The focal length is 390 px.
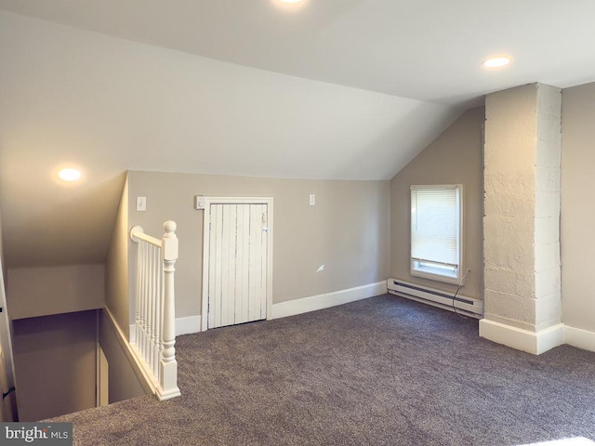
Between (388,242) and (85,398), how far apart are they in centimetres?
428

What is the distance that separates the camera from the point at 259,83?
2.90 meters

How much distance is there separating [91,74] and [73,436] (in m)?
2.08

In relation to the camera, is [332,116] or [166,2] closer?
[166,2]

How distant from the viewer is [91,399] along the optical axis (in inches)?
192

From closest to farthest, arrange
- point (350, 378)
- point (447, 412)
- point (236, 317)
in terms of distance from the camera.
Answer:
point (447, 412) → point (350, 378) → point (236, 317)

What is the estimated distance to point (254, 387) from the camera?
2.56 m

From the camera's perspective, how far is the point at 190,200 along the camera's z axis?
3.53 metres

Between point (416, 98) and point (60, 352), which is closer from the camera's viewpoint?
point (416, 98)

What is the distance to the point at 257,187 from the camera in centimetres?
391

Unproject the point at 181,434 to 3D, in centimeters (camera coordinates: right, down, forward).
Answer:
(-61, 112, 206)

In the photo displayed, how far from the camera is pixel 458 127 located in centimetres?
416

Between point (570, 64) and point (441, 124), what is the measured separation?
1509mm

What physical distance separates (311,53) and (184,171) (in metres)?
1.60

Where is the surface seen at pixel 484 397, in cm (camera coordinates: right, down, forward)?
(119, 111, 246)

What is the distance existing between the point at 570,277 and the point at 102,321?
4.77m

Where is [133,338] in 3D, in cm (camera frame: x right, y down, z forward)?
(-139, 98, 330)

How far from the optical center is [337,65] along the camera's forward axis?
274 cm

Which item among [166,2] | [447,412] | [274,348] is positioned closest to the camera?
[166,2]

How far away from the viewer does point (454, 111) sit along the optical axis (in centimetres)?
405

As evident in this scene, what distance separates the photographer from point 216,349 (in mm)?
3205

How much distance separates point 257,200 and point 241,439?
2.31m

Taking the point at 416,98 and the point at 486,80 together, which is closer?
the point at 486,80
